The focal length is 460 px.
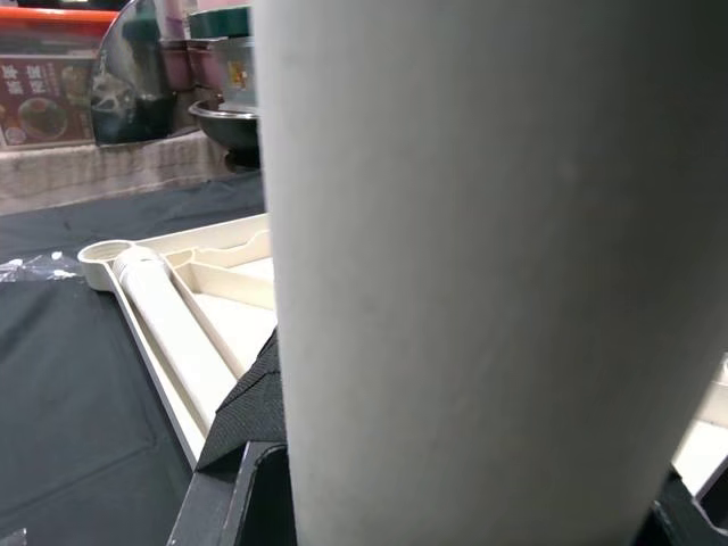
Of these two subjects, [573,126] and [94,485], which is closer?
[573,126]

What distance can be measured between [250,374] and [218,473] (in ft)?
0.058

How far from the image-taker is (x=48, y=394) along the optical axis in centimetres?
35.8

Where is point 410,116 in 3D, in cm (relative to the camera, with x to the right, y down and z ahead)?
(0.4, -1.4, 4.2)

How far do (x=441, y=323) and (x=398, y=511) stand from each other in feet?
0.094

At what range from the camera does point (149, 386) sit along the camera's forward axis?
1.201 feet

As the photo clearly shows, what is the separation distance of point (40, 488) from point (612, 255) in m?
0.359

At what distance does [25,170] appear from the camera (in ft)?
3.372

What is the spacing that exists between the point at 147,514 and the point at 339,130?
30.3 cm

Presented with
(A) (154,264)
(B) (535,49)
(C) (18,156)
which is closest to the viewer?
(B) (535,49)

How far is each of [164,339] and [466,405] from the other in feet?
1.146

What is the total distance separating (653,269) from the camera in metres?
0.045

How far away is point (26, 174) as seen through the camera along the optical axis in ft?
3.386

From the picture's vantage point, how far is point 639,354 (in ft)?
0.158

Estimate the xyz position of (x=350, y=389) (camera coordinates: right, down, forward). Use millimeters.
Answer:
(-2, 14, 53)

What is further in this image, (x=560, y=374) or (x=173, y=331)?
(x=173, y=331)

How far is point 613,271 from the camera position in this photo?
4.5 centimetres

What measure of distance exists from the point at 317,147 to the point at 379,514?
0.048 metres

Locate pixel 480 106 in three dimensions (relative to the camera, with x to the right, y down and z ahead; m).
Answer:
(0.010, -0.014, 0.041)

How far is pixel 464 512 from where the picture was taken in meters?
0.058

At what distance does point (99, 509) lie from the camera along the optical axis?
0.898ft

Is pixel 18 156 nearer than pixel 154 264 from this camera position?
No

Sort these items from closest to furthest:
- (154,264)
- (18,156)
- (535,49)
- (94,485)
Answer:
(535,49), (94,485), (154,264), (18,156)
